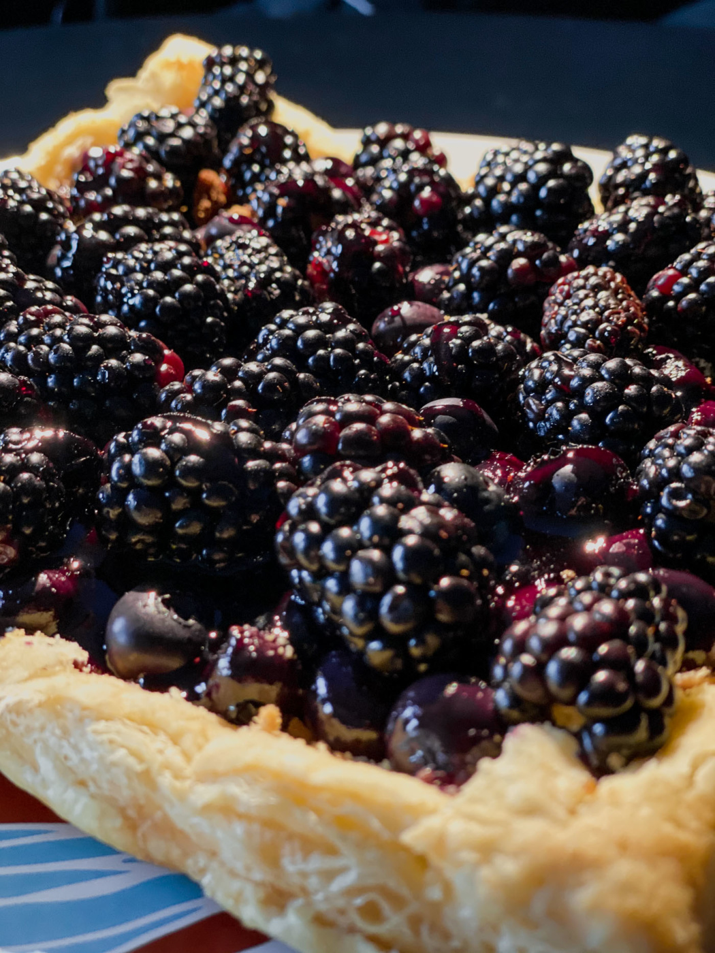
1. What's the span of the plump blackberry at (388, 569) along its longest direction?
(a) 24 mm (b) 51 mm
a
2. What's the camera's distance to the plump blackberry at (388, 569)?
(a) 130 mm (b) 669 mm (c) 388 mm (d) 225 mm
a
